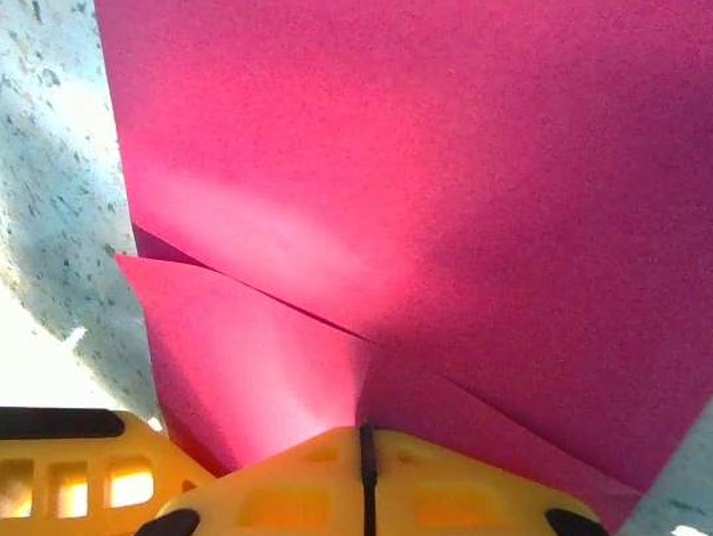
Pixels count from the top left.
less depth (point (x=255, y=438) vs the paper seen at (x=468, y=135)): paper seen at (x=468, y=135)
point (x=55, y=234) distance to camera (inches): 5
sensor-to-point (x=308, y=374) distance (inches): 4
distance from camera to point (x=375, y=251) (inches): 3
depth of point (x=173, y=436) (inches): 5
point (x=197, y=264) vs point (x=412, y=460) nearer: point (x=412, y=460)
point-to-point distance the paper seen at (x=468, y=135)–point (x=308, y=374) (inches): 2
